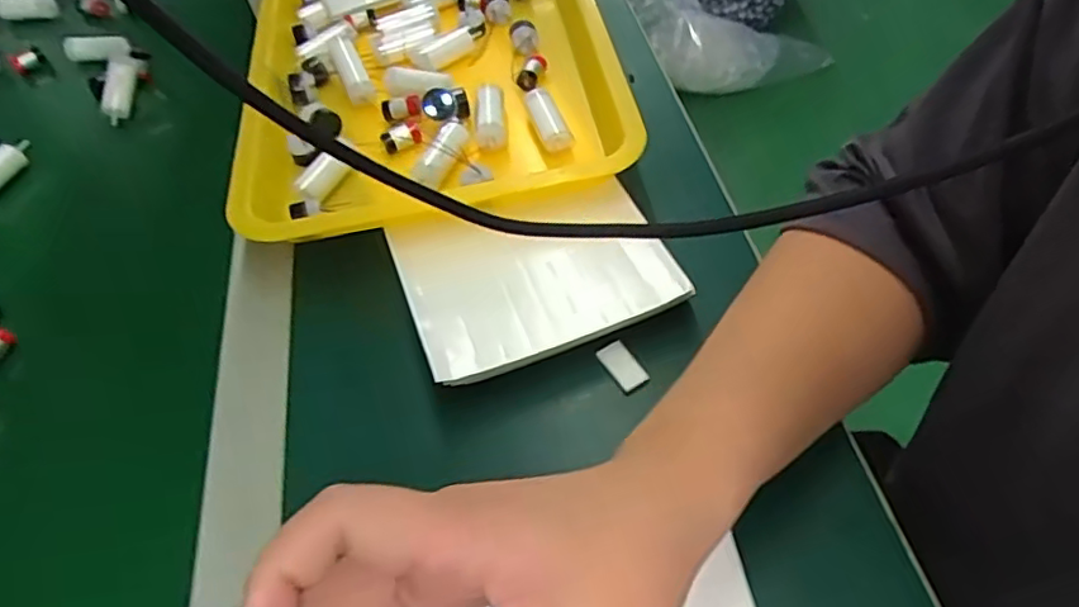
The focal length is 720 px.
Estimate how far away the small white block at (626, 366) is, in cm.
40.2
